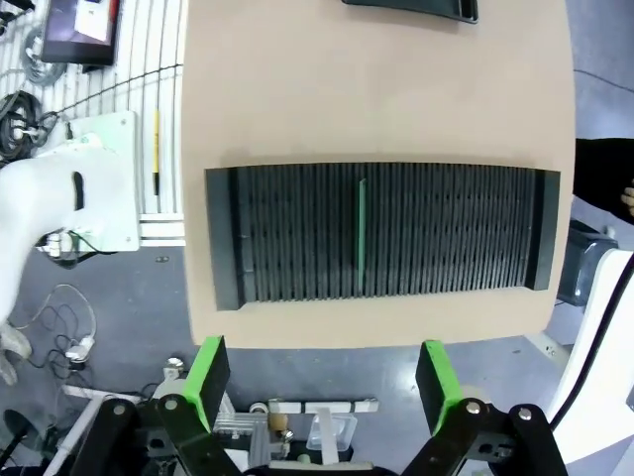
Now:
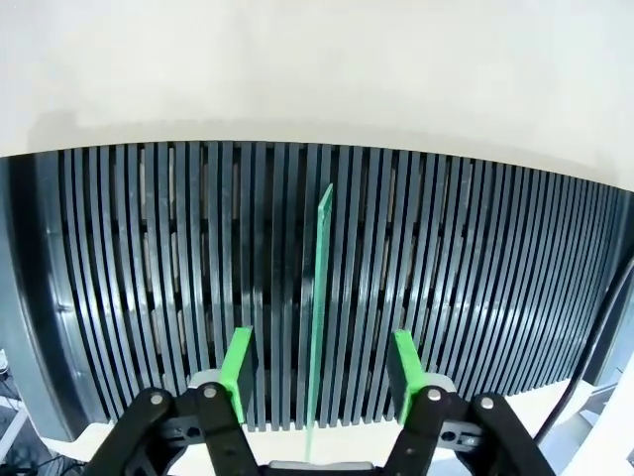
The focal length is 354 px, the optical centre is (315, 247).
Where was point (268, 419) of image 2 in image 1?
[340, 295]
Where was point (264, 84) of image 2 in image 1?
[334, 138]
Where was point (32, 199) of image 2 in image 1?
[234, 188]
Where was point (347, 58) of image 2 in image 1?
[368, 124]
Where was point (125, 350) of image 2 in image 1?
[275, 257]
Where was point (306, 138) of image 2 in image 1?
[353, 160]
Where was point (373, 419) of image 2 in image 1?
[394, 297]
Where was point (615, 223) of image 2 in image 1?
[528, 189]
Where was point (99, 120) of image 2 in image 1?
[260, 154]
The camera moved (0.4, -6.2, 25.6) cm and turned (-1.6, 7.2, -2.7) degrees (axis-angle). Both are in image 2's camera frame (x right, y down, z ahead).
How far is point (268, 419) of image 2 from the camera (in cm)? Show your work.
In image 1: (340, 295)
Lens distortion: too large to triangulate
Estimated depth ≈ 21.5 cm
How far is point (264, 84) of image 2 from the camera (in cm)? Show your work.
In image 1: (334, 138)
Lens distortion: too large to triangulate
Estimated depth ≈ 17.5 cm
